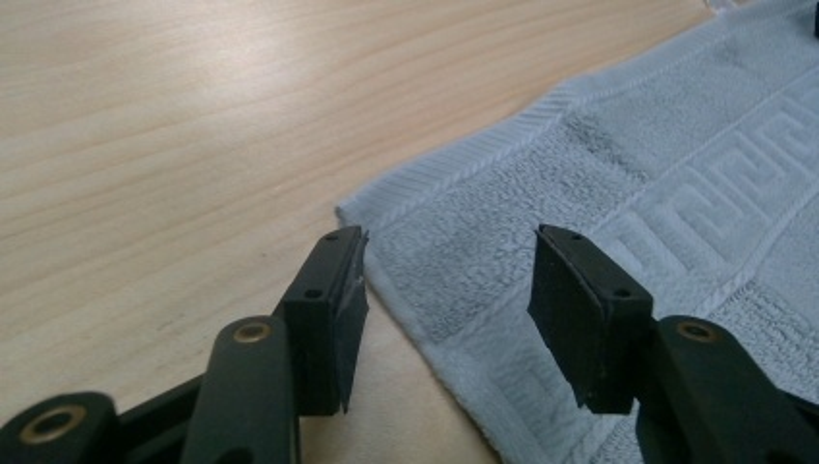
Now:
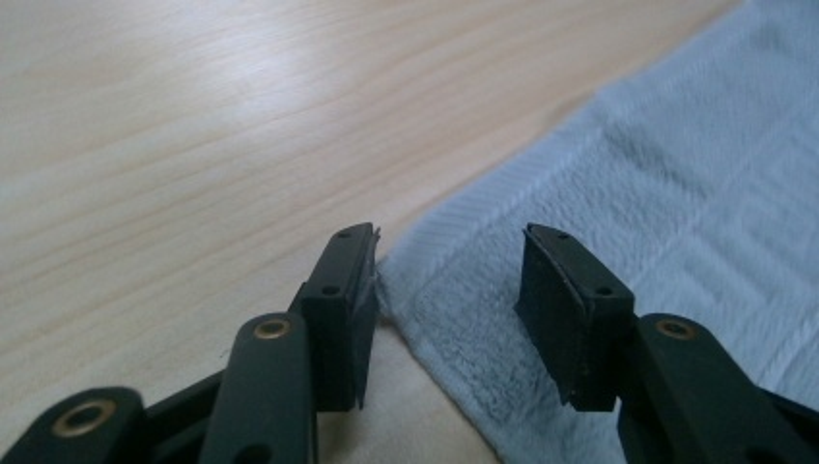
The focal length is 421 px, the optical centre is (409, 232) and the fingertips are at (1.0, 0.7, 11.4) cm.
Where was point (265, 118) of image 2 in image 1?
[222, 106]
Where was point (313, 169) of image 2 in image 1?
[266, 156]
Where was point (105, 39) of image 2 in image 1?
[64, 18]
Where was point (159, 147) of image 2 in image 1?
[112, 129]
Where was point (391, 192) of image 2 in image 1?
[339, 183]
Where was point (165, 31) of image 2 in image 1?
[127, 15]
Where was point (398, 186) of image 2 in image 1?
[347, 177]
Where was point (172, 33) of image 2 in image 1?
[135, 17]
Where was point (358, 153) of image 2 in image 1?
[311, 144]
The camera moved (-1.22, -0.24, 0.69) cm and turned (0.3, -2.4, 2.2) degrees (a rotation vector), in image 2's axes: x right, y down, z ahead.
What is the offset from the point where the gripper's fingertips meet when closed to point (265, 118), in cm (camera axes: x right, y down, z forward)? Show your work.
Match in image 1: (222, 106)
Lens distortion: small
Without the rotation = (222, 106) rotated by (-0.3, 2.4, -2.2) degrees = (238, 117)
Parallax in x = 238 - 265 = -27 px
Pixels from centre = 238 - 409 = -171 px
Depth = (focal length × move right - pixels from centre × move ahead) / parallax = (421 × (-1.22) - (-171) × 0.69) / (-27) = (-513.62 - (-117.99)) / (-27) = -395.63 / (-27) = 14.7 cm
Right of the camera = (x - centre x) × depth / focal length = (265 - 409) × 14.7 / 421 = -5.0 cm
Down from the camera = (y - centre y) × depth / focal length = (118 - 232) × 14.7 / 421 = -4.0 cm
From the fingertips = (right, down, depth) - fingertips = (-5.0, -4.0, 14.7) - (1.0, 0.7, 11.4) = (-6.0, -4.7, 3.3) cm
Would the fingertips close on that exact spot? no
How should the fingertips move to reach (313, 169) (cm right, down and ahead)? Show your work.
Match in image 1: (266, 156)
Lens distortion: small
Without the rotation = (266, 156) rotated by (-0.3, 2.4, -2.2) degrees = (283, 164)
Parallax in x = 283 - 313 = -30 px
Pixels from centre = 283 - 409 = -126 px
Depth = (focal length × move right - pixels from centre × move ahead) / parallax = (421 × (-1.22) - (-126) × 0.69) / (-30) = (-513.62 - (-86.94)) / (-30) = -426.68 / (-30) = 14.2 cm
Right of the camera = (x - centre x) × depth / focal length = (313 - 409) × 14.2 / 421 = -3.2 cm
Down from the camera = (y - centre y) × depth / focal length = (169 - 232) × 14.2 / 421 = -2.1 cm
From the fingertips = (right, down, depth) - fingertips = (-3.2, -2.1, 14.2) - (1.0, 0.7, 11.4) = (-4.2, -2.8, 2.8) cm
Would the fingertips close on that exact spot? no
